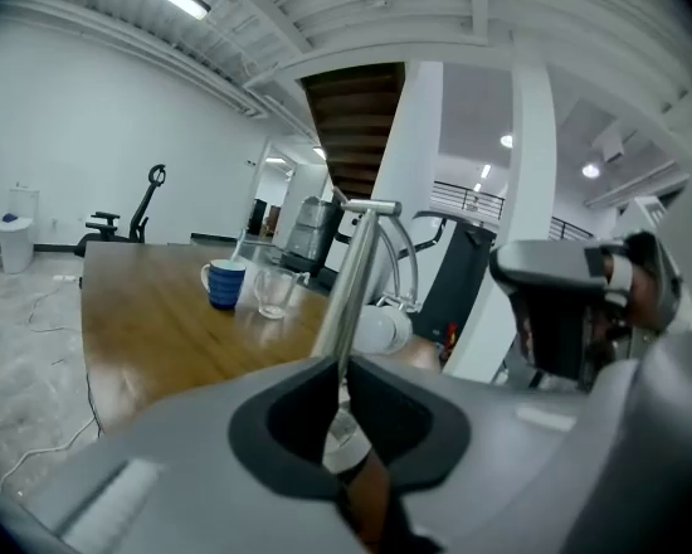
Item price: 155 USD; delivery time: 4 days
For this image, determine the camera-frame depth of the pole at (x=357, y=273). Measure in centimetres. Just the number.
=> 13.6
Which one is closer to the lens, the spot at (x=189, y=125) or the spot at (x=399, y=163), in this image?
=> spot at (x=399, y=163)
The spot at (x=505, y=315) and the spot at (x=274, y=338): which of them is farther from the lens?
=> spot at (x=505, y=315)
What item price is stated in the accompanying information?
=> The stated item price is 155 USD.
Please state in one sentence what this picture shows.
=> The picture shows a wide-angle view past a gripper toward a wooden table holding a blue mug and a clear glass cup in a large white room.
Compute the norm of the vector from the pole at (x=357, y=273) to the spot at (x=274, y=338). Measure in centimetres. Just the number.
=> 26.3
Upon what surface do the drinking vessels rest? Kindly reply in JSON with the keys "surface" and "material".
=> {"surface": "table", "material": "wood"}
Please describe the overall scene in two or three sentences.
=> A dark gripper occupies the foreground, with a metal bar rising beyond its jaws and a brown wooden table to the left bearing two drinking vessels. The surrounding interior has white walls, exposed white ceiling beams, a pillar and a dark staircase. Exercise equipment stands in the background, and cables lie on the floor at the left.
